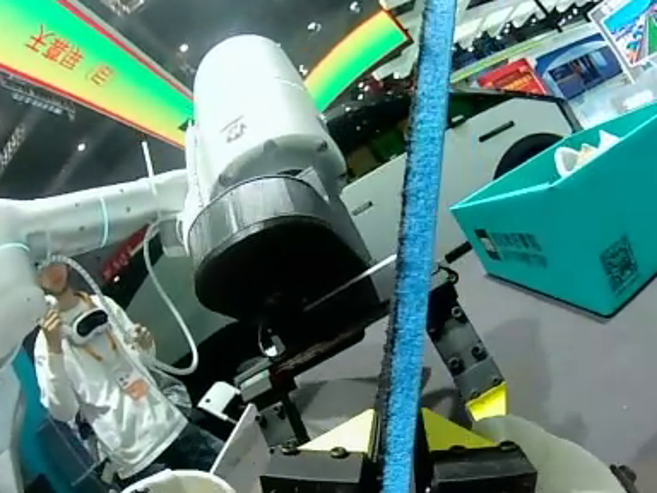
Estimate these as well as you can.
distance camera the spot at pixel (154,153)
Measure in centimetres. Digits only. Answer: 629
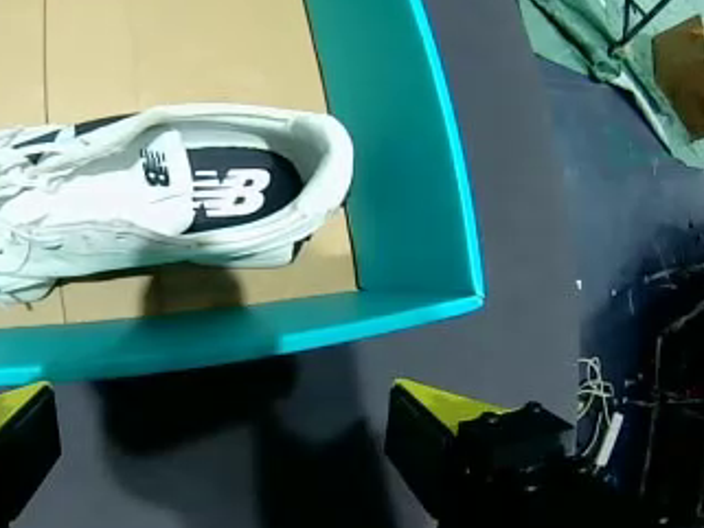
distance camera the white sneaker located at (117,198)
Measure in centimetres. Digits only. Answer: 20
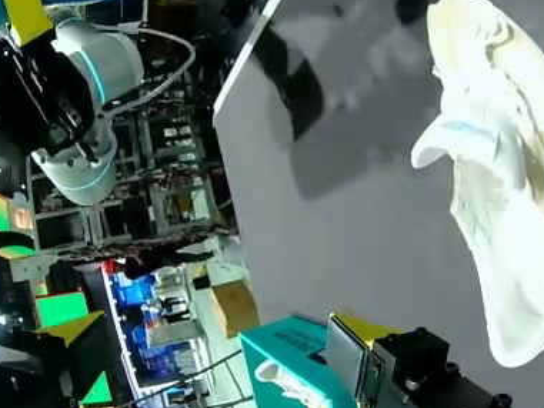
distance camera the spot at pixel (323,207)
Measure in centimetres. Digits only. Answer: 51
